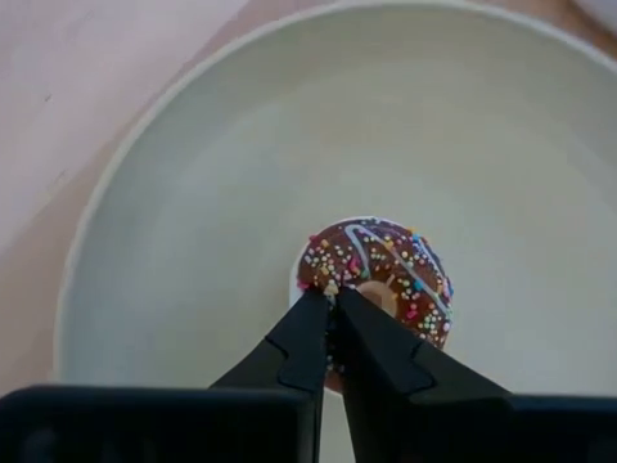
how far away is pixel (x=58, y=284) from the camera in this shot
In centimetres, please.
The camera is 11.5 centimetres from pixel (x=58, y=284).
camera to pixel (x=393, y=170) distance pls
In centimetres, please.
Its depth is about 13.2 centimetres.
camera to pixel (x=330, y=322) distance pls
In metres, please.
Roughly 0.091 metres.
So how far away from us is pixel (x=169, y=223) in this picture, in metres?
Looks like 0.108 metres.
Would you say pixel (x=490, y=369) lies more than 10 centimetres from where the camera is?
yes
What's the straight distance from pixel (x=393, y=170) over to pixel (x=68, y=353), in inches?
It's about 4.1 inches.
